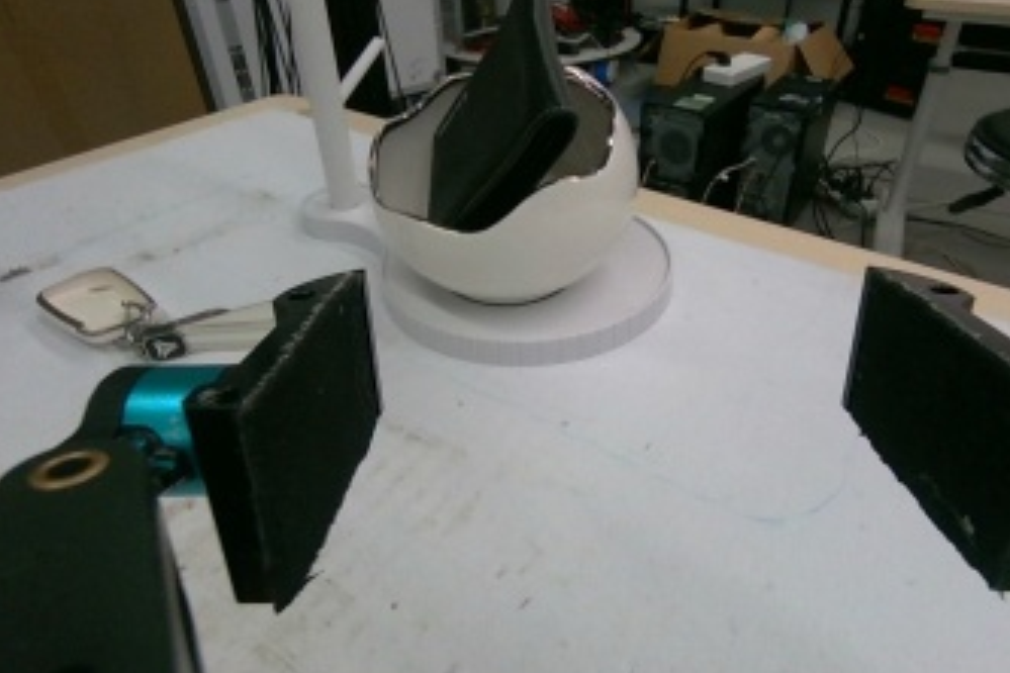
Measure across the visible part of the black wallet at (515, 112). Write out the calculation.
Actual size ≈ 9.0 cm
Endpoints: (450, 229), (554, 44)
Size in pixels = √((554 - 450)² + (229 - 44)²) = 212 px
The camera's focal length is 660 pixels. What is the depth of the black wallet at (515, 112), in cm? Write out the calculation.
Depth = focal length · actual size / size in pixels = 660 · 9.0 / 212 = 28.0 cm
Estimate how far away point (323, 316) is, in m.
0.093
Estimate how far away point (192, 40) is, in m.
1.738
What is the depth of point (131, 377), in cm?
8.5
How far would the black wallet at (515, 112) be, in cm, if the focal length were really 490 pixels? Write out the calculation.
Depth = focal length · actual size / size in pixels = 490 · 9.0 / 212 = 20.8 cm
